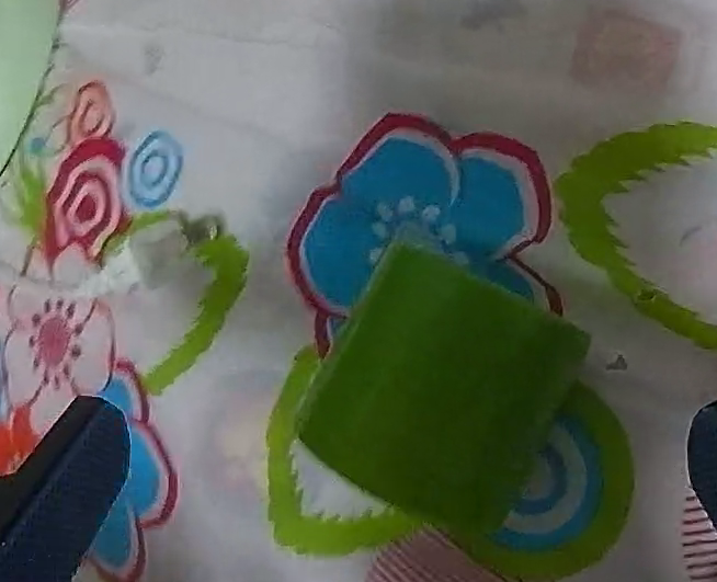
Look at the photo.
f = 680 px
**Question:** Checking: how far is the spot at (253, 465) from my camera right now? In m, please. Use a full sentence.
**Answer:** The spot at (253, 465) sits 0.191 m from the camera.

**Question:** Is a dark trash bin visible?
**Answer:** nope

**Question:** How far is the spot at (147, 409) from me, looking through this camera? In m, please. Use a full sentence.
**Answer:** The spot at (147, 409) appears at a camera distance of 0.212 m.

**Question:** I need the actual distance from the flowered tablecloth at (444, 9) to the spot at (396, 549), not the on-screen one. In m, please. Use a full sentence.
**Answer:** The distance of the flowered tablecloth at (444, 9) from the spot at (396, 549) is about 0.152 m.

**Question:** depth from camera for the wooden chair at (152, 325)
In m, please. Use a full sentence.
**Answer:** I don't see the wooden chair anywhere in the frame.

